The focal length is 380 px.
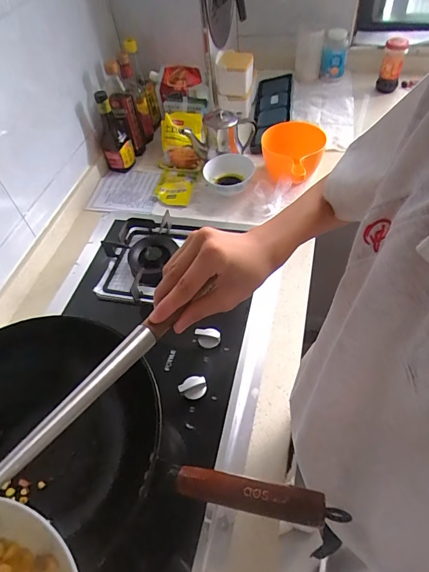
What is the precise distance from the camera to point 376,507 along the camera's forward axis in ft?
1.15

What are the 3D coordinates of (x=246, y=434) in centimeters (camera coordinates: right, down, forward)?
(5.1, 23.7, 61.3)

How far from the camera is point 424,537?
27.4cm

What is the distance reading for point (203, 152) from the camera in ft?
3.28

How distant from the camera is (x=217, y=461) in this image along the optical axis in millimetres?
579

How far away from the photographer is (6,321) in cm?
76.2

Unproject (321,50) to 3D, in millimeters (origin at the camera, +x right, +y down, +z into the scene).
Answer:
(350, -767, 1248)

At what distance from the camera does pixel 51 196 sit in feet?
2.97

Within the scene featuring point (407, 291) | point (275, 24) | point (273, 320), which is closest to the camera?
point (407, 291)

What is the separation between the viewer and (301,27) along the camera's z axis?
1255 mm

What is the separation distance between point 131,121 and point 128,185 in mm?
188

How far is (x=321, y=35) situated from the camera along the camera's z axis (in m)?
1.21

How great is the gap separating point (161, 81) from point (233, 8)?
14.49 inches

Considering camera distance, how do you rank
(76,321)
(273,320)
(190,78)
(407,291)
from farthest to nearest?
1. (190,78)
2. (273,320)
3. (76,321)
4. (407,291)

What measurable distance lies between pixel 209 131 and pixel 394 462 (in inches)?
33.68

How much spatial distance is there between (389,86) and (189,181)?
0.73m

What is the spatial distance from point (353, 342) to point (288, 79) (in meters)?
1.14

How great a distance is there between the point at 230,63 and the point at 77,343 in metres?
0.88

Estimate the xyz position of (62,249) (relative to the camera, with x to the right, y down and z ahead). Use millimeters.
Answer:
(-354, -86, 893)

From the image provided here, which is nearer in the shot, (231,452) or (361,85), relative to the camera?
(231,452)

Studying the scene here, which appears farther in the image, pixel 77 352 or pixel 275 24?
pixel 275 24

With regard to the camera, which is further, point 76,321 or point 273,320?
point 273,320

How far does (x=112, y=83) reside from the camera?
925 mm
